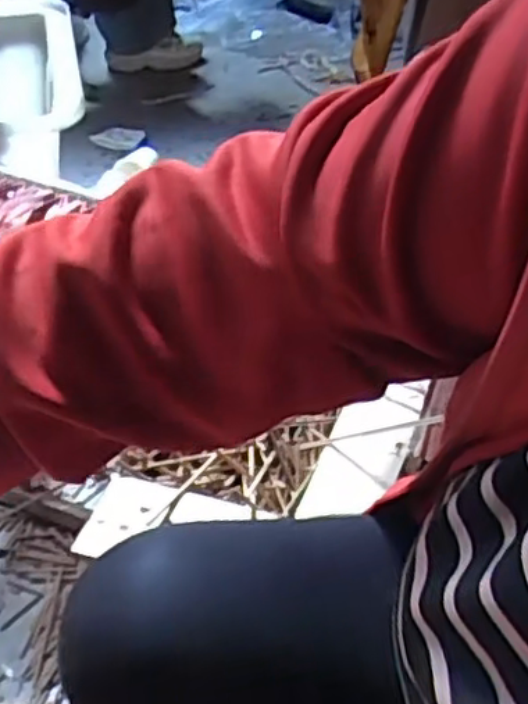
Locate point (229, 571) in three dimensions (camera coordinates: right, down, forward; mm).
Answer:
(-19, 126, 479)

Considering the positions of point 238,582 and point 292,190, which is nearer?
point 292,190

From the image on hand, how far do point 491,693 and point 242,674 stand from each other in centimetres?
23.2

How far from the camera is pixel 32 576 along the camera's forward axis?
0.927m

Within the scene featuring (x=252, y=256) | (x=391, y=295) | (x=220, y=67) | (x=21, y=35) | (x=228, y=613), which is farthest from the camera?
(x=220, y=67)

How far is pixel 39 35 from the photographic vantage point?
4.469 ft

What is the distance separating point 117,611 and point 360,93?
306 millimetres

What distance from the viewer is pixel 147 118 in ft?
5.470

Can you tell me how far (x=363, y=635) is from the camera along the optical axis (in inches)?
18.27

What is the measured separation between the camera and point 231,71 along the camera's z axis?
1.835 meters

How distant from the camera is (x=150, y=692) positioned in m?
0.458

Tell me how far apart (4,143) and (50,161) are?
0.058 meters

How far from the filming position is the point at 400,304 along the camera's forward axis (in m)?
0.283

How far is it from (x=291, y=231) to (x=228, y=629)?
0.258 m

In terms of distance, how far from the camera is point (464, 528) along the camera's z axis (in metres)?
0.279

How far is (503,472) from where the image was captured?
262 millimetres

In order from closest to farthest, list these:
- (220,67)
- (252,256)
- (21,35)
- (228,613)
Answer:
(252,256)
(228,613)
(21,35)
(220,67)

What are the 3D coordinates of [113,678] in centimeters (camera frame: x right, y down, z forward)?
(-8.3, 18.0, 46.1)

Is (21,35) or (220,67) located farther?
(220,67)

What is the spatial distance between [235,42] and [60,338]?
1.696 metres

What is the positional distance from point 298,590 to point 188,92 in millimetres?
1449

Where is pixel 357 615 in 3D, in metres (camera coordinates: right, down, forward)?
(0.052, 0.148, 0.468)

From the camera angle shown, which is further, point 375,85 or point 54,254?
point 54,254
